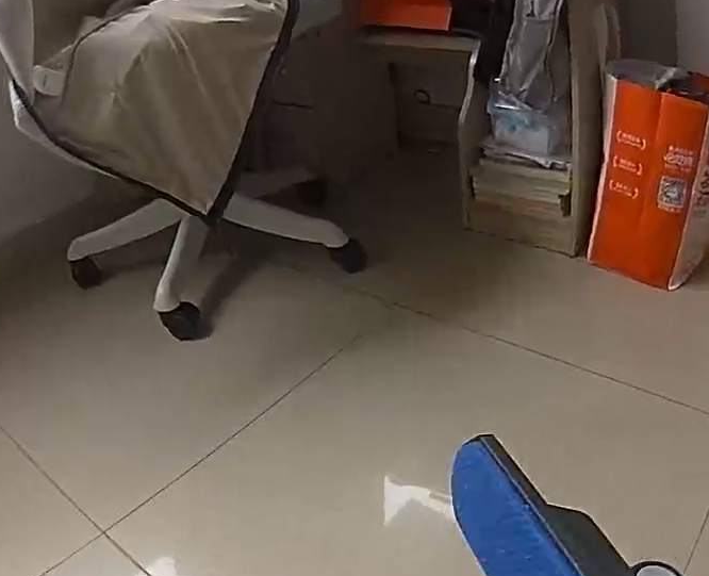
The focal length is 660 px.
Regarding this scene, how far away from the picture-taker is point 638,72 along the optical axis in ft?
3.252

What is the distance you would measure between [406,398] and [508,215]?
482 mm

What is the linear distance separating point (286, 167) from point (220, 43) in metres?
0.692

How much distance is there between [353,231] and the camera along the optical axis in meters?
1.333

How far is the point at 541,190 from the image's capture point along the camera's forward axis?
1157 millimetres

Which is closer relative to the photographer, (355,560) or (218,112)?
(355,560)

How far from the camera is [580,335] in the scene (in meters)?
0.977

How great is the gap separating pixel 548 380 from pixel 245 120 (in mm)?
554

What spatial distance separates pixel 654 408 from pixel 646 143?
405mm

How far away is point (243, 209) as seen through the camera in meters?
1.191

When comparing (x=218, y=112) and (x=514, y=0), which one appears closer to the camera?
(x=218, y=112)

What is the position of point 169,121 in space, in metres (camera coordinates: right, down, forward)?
(-0.236, -0.218, 0.814)

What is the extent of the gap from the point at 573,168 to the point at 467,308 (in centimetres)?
30.4

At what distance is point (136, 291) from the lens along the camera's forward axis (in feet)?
3.947

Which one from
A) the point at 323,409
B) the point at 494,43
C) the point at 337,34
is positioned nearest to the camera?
the point at 323,409

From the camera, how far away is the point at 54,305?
3.889ft

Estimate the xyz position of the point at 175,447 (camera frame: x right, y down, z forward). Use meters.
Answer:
(-0.236, 0.218, 0.848)

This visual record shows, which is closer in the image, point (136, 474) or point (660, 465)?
point (660, 465)

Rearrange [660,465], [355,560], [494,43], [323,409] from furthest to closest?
[494,43]
[323,409]
[660,465]
[355,560]

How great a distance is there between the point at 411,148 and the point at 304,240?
0.618m

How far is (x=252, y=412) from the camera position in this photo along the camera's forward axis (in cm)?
90.5

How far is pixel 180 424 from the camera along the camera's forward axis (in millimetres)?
887

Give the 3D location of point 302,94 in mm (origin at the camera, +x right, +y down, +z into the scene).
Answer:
(-104, -425, 1408)
